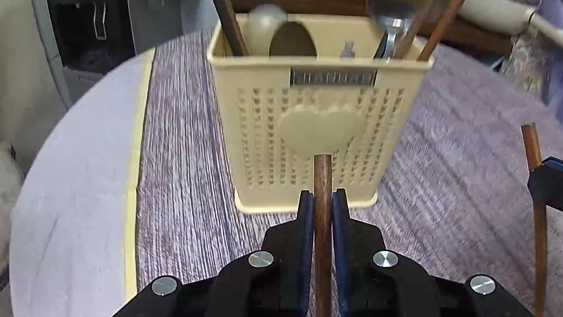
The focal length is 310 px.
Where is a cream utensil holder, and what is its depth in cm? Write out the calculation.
Pixel: (284, 110)
Edge pixels: (221, 118), (412, 105)
Apparent span = √((412 - 221)² + (118 - 105)²) = 191 px
Physical span ≈ 12.9 cm
Depth = focal length × physical span / apparent span = 310 × 12.9 / 191 = 20.9 cm
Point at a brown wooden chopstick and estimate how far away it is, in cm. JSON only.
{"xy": [530, 135], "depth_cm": 13.0}
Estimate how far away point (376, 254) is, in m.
0.078
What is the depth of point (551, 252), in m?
0.244
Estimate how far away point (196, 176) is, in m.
0.288
